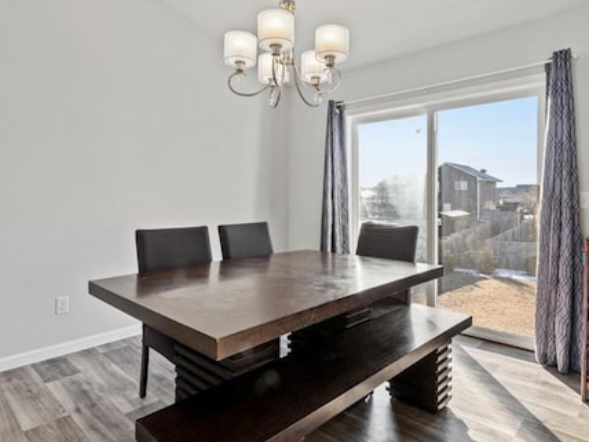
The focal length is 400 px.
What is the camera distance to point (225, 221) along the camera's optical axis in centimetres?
426

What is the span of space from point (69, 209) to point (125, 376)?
135cm

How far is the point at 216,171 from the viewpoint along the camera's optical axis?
164 inches

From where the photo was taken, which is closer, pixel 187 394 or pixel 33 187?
pixel 187 394

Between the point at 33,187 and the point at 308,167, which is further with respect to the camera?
the point at 308,167

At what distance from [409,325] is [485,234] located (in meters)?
1.44

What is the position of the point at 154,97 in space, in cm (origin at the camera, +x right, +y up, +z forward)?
(-127, 113, 363)

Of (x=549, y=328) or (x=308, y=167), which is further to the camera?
(x=308, y=167)

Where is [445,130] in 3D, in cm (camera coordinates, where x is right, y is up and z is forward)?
(135, 82, 353)

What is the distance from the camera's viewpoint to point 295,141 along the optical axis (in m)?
4.74

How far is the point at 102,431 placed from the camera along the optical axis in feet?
7.22

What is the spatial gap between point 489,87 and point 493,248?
4.31 feet

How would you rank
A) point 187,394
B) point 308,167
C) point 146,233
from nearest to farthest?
point 187,394 < point 146,233 < point 308,167

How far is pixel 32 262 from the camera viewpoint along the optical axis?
10.0 ft

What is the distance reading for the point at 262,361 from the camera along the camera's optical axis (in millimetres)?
2010

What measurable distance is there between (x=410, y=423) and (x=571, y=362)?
1.39m

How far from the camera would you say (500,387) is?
259 centimetres

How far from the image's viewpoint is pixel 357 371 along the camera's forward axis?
180 centimetres

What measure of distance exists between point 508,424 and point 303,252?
5.29 ft

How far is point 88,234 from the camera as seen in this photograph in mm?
3319

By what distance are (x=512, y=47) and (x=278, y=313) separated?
2.85 m

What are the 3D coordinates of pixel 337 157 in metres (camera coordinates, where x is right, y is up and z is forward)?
(0.46, 0.67, 4.19)

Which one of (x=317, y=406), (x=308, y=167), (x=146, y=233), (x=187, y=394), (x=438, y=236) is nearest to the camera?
(x=317, y=406)
